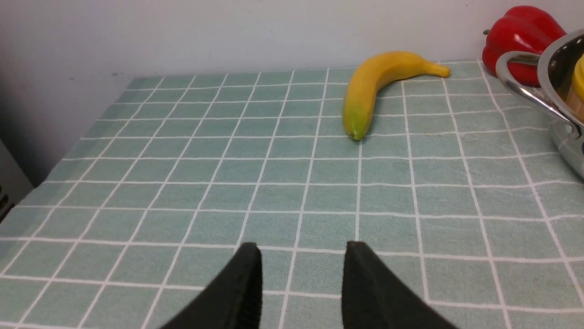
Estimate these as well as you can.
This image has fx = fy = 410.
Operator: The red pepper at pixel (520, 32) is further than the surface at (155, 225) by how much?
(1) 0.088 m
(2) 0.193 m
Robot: 1
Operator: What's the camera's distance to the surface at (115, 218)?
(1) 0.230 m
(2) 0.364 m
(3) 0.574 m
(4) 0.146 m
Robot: 2
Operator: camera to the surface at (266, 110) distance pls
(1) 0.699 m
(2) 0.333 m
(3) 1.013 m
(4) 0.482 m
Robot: 4
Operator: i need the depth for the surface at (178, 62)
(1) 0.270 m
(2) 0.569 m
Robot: 2
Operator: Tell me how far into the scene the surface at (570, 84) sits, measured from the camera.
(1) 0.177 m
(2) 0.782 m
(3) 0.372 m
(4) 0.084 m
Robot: 3
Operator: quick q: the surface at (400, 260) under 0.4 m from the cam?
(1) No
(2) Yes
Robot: 2
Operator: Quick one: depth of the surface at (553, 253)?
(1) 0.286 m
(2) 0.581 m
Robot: 1
